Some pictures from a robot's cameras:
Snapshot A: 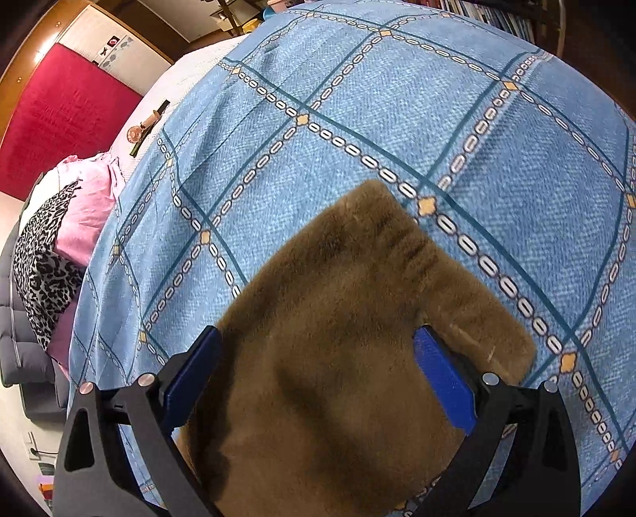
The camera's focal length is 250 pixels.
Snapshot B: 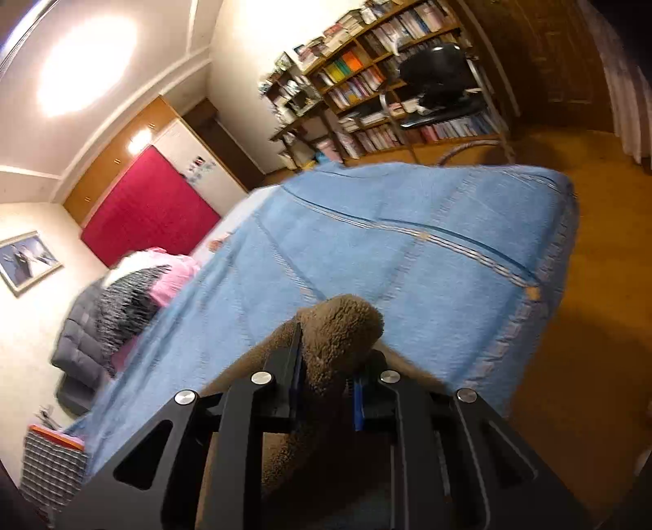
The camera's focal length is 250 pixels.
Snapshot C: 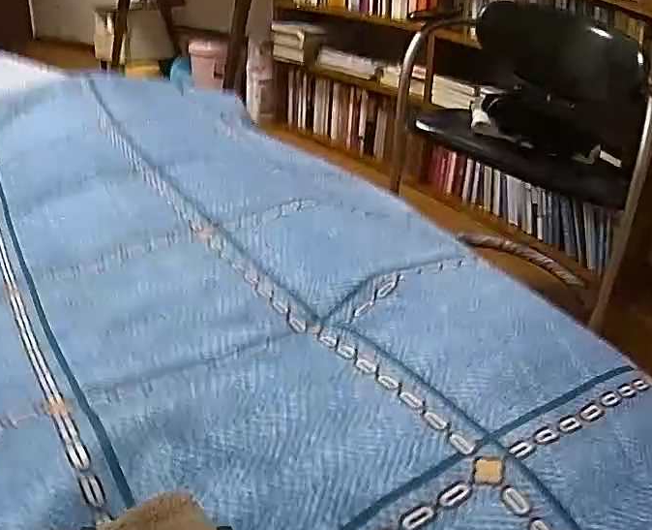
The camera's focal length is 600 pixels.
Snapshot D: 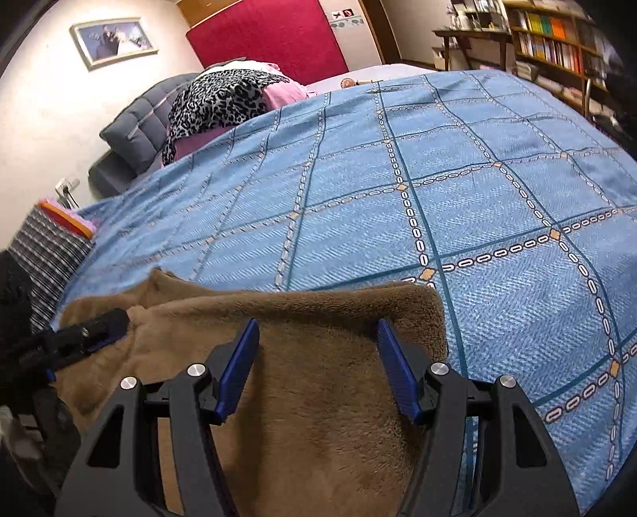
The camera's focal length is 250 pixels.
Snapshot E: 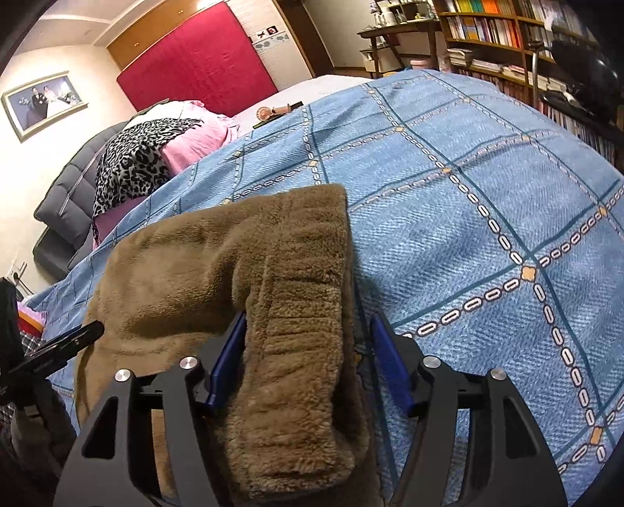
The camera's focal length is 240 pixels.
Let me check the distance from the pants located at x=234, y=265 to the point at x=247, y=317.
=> 3.0 centimeters.
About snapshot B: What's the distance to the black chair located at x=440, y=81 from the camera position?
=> 94.7 centimeters.
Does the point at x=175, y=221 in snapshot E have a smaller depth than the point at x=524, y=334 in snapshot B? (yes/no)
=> No.
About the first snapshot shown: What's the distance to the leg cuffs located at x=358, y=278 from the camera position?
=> 12.6 centimeters.
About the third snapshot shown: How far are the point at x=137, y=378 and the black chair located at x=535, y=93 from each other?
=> 121.9 centimeters.
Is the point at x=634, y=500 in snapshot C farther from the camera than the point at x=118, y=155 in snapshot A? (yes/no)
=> No.
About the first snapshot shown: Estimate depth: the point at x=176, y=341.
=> 18.6 centimeters.
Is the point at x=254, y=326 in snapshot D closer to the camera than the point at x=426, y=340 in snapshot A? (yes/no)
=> No.
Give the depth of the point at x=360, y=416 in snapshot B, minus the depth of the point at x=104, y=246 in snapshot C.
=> -30.4 centimeters.
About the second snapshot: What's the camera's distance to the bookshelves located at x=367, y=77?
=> 169.3 centimeters.
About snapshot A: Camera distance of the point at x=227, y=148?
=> 19.1 centimeters.
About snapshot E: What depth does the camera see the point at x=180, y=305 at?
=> 12.3 centimeters.
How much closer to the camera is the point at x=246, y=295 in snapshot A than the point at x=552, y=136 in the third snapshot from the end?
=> 104.1 centimeters.
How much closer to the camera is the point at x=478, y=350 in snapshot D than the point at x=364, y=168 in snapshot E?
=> 13.3 centimeters.
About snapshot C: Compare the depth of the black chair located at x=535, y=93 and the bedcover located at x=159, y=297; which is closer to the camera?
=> The bedcover.
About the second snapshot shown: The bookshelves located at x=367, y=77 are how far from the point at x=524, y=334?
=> 230.7 centimeters.
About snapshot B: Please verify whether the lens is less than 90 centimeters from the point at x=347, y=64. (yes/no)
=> No.
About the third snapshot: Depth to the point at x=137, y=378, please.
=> 25.9 centimeters.
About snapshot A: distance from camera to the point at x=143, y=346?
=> 20.4 centimeters.
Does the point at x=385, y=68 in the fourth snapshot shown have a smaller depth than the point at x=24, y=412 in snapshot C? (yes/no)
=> No.
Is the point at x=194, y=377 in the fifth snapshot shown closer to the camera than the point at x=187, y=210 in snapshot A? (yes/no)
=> Yes.
